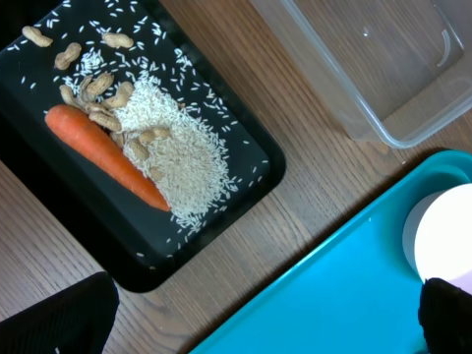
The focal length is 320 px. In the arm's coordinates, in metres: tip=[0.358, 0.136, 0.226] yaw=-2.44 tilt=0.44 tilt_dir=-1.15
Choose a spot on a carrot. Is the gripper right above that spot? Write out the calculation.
Carrot: pixel (77, 131)
Where the gripper would land: (239, 204)
Offset right in the image ≈ -0.143 m
Offset up in the image ≈ 0.067 m
Image right, in the arm's axes = (cos(yaw), sin(yaw)) = (cos(-2.44), sin(-2.44)) = (-0.764, -0.645)
Image up, in the arm's axes = (-sin(yaw), cos(yaw)) = (0.645, -0.764)
Move = offset right × image right + offset up × image up = -0.143 × (-0.764, -0.645) + 0.067 × (0.645, -0.764) = (0.152, 0.041) m
Target = tip + move = (0.358, 0.136) + (0.152, 0.041) = (0.510, 0.177) m
Distance to move = √(0.152² + 0.041²) = 0.157 m
Lined up (within 0.02 m)? 0.157 ≥ 0.02, so no
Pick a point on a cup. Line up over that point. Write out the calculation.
Cup: pixel (466, 236)
Where the gripper would land: (239, 204)
Offset right in the image ≈ 0.237 m
Offset up in the image ≈ -0.034 m
Image right, in the arm's axes = (cos(yaw), sin(yaw)) = (cos(-2.44), sin(-2.44)) = (-0.764, -0.645)
Image up, in the arm's axes = (-sin(yaw), cos(yaw)) = (0.645, -0.764)
Move = offset right × image right + offset up × image up = 0.237 × (-0.764, -0.645) + (-0.034) × (0.645, -0.764) = (-0.203, -0.127) m
Target = tip + move = (0.358, 0.136) + (-0.203, -0.127) = (0.155, 0.009) m
Distance to move = √((-0.203)² + (-0.127)²) = 0.239 m
Lined up before the move (within 0.02 m)? 0.239 ≥ 0.02, so no
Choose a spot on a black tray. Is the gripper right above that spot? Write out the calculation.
Black tray: pixel (79, 193)
Where the gripper would land: (239, 204)
Offset right in the image ≈ -0.154 m
Offset up in the image ≈ 0.011 m
Image right, in the arm's axes = (cos(yaw), sin(yaw)) = (cos(-2.44), sin(-2.44)) = (-0.764, -0.645)
Image up, in the arm's axes = (-sin(yaw), cos(yaw)) = (0.645, -0.764)
Move = offset right × image right + offset up × image up = -0.154 × (-0.764, -0.645) + 0.011 × (0.645, -0.764) = (0.125, 0.091) m
Target = tip + move = (0.358, 0.136) + (0.125, 0.091) = (0.483, 0.227) m
Distance to move = √(0.125² + 0.091²) = 0.155 m
Lined up (within 0.02 m)? 0.155 ≥ 0.02, so no
